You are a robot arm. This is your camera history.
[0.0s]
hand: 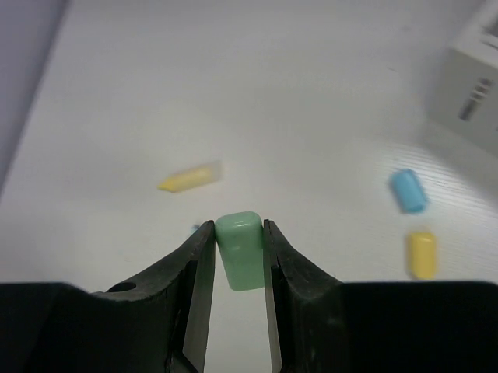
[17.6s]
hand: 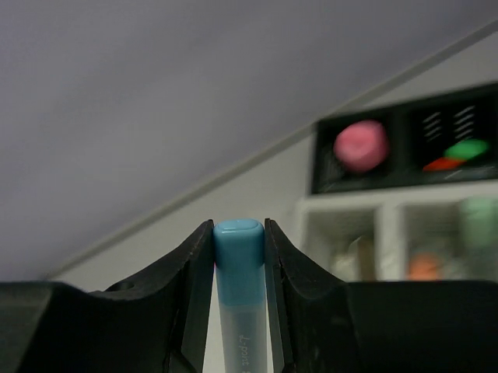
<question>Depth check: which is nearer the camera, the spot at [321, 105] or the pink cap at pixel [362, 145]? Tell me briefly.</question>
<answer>The pink cap at pixel [362, 145].</answer>
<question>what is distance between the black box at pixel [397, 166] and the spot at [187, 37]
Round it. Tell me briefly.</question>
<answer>13 inches or so.</answer>
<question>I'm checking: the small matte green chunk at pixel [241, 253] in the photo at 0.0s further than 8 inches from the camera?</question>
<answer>No.</answer>
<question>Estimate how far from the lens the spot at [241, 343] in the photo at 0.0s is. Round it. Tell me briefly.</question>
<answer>The depth is 14 inches.</answer>
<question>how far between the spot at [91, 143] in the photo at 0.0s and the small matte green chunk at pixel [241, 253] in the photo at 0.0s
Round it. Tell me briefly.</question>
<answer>17 inches</answer>
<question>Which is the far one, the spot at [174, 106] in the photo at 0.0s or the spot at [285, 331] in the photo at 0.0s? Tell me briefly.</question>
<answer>That's the spot at [174, 106] in the photo at 0.0s.</answer>
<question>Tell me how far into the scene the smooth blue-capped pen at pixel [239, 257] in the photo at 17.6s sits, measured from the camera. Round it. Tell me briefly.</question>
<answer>It's about 6 inches away.</answer>
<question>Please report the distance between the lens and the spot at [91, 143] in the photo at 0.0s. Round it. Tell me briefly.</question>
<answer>That's 19 inches.</answer>
